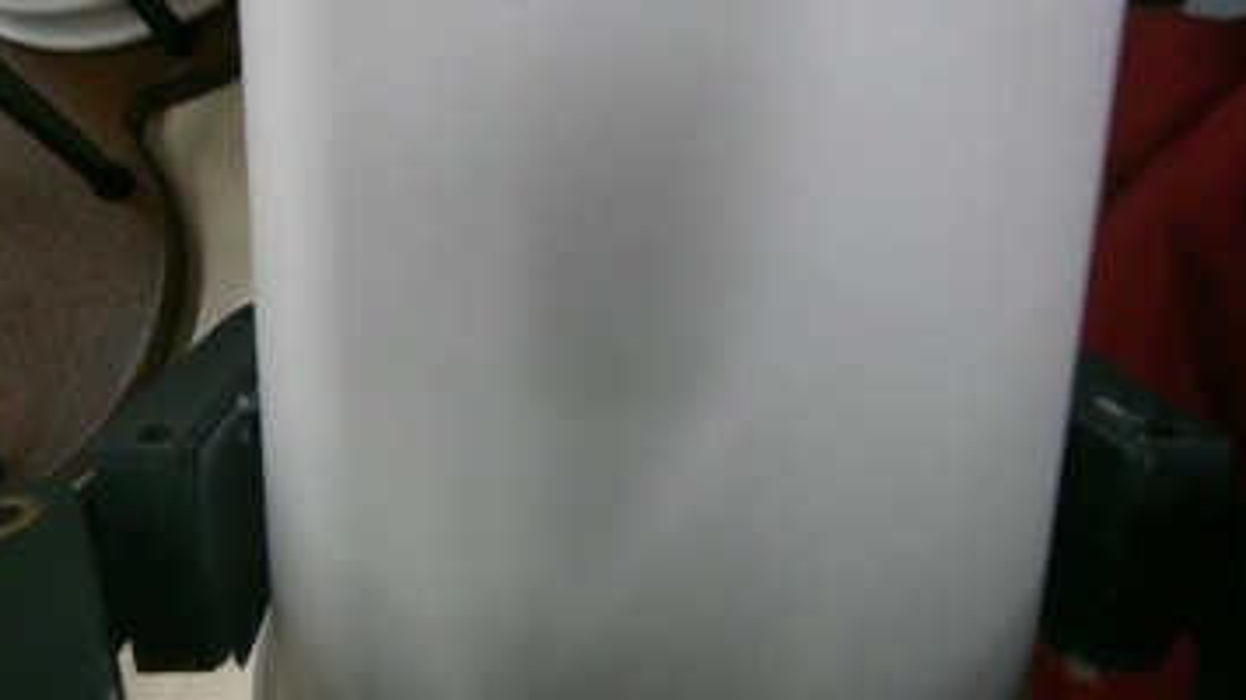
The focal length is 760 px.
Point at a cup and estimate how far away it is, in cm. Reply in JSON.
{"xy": [673, 281], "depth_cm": 5.2}
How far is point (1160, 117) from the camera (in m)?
0.258
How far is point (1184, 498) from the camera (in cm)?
6.4
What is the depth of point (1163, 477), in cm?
6.4
